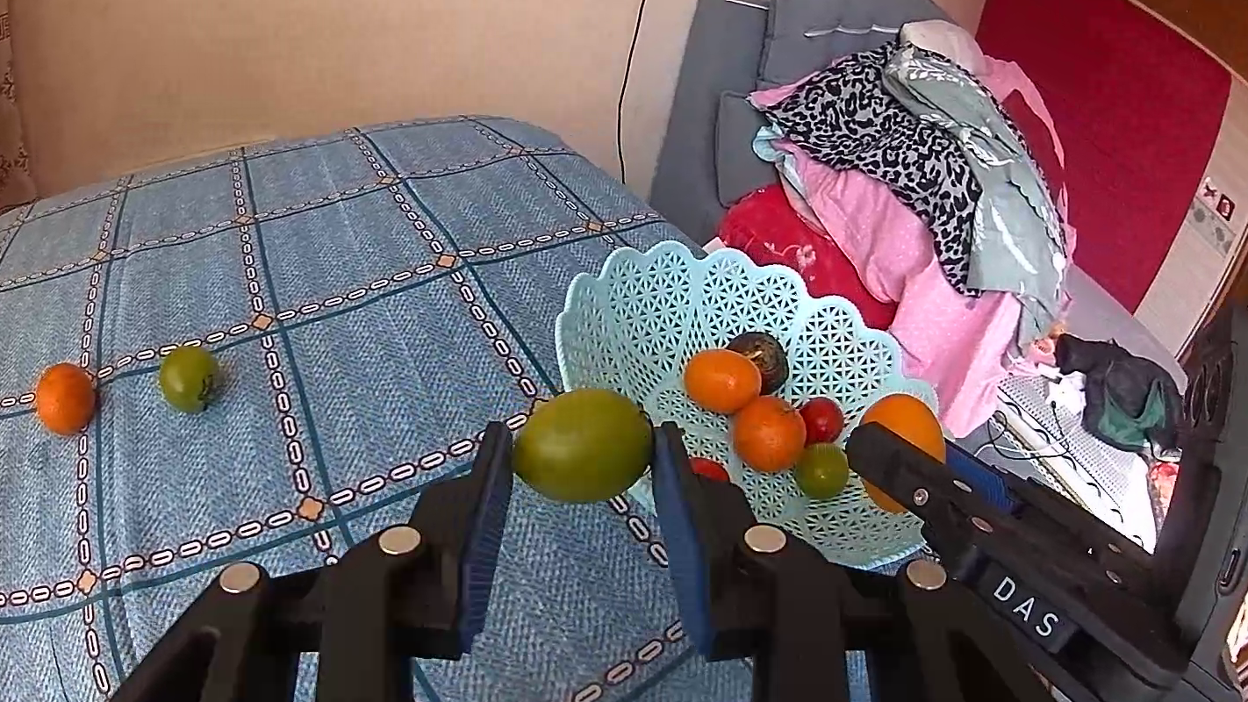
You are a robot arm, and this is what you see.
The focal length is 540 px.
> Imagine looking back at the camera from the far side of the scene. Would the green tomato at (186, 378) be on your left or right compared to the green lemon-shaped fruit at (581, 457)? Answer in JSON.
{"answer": "right"}
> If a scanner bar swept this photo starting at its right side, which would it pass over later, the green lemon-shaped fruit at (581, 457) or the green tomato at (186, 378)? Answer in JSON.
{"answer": "the green tomato"}
